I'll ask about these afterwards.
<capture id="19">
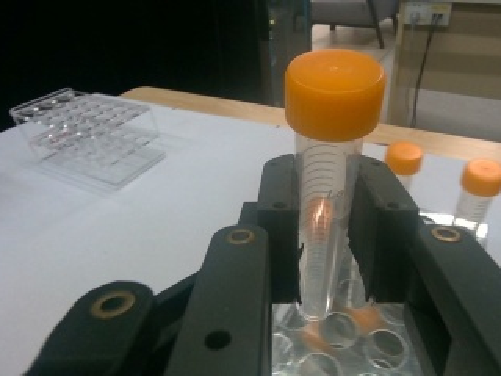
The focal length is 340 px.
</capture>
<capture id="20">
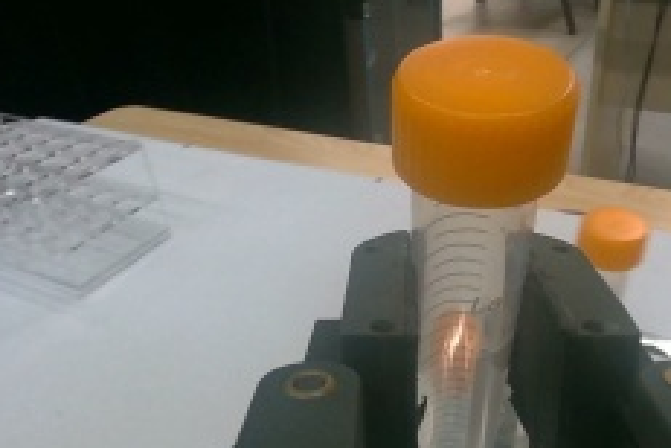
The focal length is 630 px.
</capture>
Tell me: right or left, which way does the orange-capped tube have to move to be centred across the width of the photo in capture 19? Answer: left
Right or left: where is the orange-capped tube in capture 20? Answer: right
